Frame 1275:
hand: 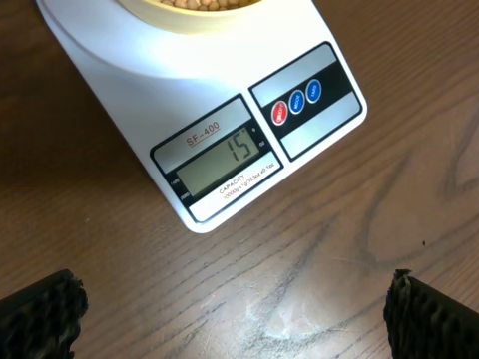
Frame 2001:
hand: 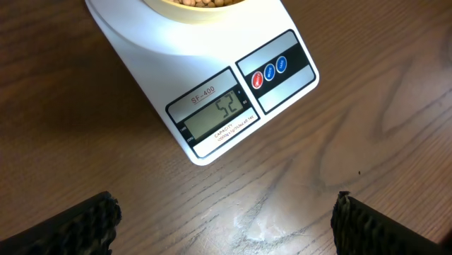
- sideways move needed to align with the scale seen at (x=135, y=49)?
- 7.2 centimetres left
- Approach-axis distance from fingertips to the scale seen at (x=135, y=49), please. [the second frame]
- Approx. 11.5 centimetres
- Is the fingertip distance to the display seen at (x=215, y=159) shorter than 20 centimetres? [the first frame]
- Yes
